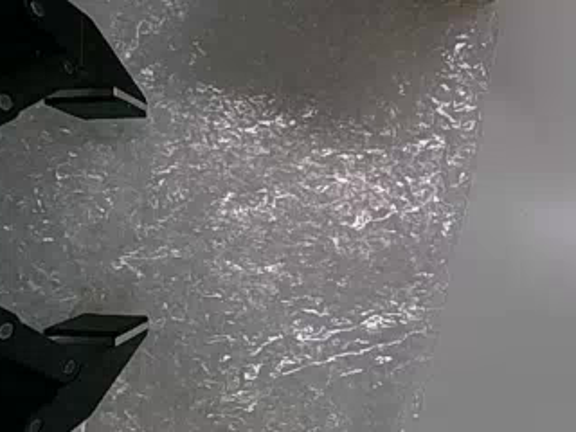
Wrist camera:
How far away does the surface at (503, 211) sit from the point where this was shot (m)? 0.223m
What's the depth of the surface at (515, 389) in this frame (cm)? 21.5cm
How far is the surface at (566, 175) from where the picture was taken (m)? 0.238m
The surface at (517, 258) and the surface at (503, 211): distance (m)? 0.029m
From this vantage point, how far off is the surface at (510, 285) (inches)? 8.7in
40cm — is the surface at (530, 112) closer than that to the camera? yes
